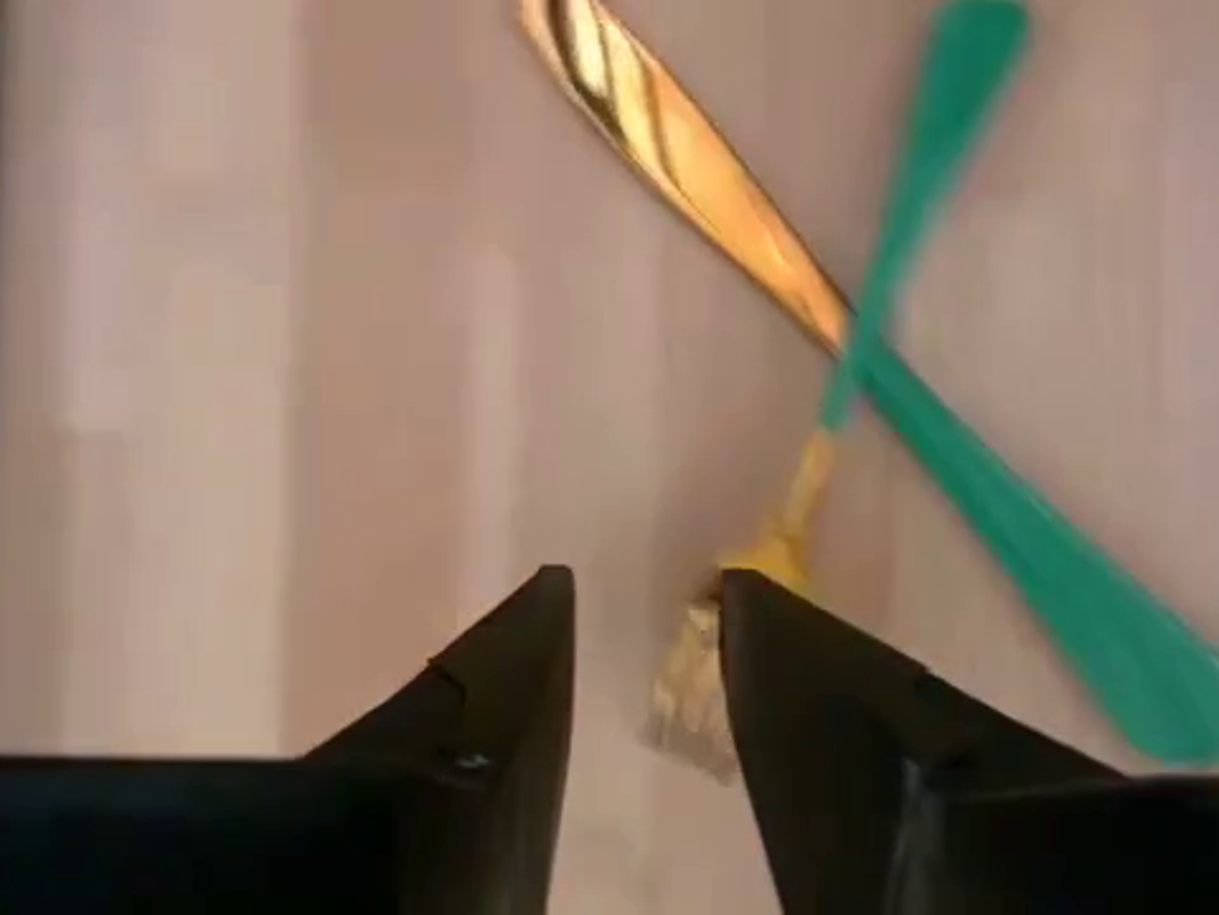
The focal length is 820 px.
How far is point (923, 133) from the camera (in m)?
0.173
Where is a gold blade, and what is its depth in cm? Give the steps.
Pixel: (620, 87)
Opposite edges: (660, 192), (721, 138)
Span in pixels = sqrt((721 - 660)^2 + (192 - 138)^2) = 81 px
Real span: about 1.8 cm
Depth = focal length * real span / span in pixels = 820 * 1.8 / 81 = 18.2 cm
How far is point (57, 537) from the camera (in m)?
0.231
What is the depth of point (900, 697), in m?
0.069
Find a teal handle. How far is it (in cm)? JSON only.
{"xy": [1161, 682], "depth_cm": 15.7}
